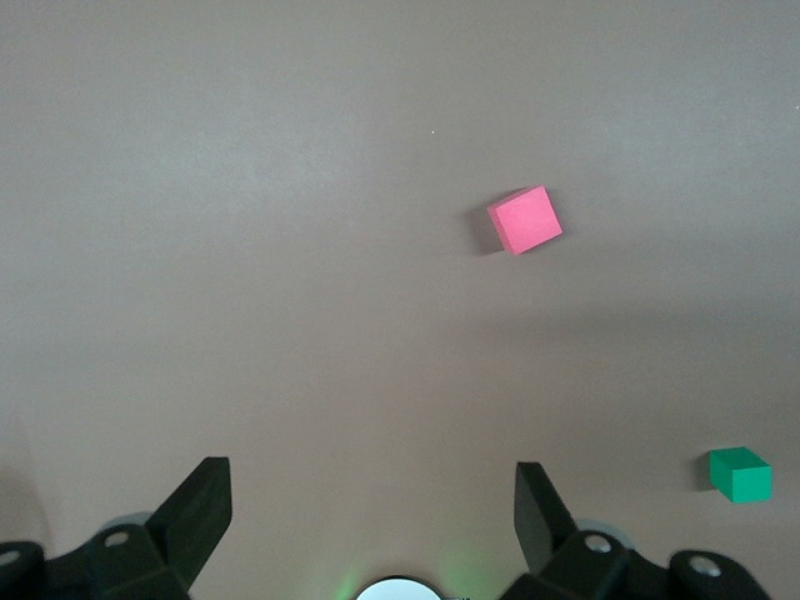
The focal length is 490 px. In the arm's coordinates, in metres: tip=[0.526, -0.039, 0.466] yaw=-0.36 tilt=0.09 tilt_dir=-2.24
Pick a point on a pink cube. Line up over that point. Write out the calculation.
Pink cube: at (523, 218)
Where the gripper would land: (406, 289)
Gap right in the image ≈ 0.137 m
Gap up in the image ≈ 0.088 m
Image right, in the arm's axes = (cos(yaw), sin(yaw)) = (cos(-0.36), sin(-0.36)) = (0.936, -0.352)
Image up, in the arm's axes = (-sin(yaw), cos(yaw)) = (0.352, 0.936)
Move = gap right × image right + gap up × image up = 0.137 × (0.936, -0.352) + 0.088 × (0.352, 0.936) = (0.159, 0.034) m
Goal = tip + move = (0.526, -0.039) + (0.159, 0.034) = (0.685, -0.005) m
Length of the move = √(0.159² + 0.034²) = 0.163 m
Lined up already (within 0.02 m)? 0.163 ≥ 0.02, so no
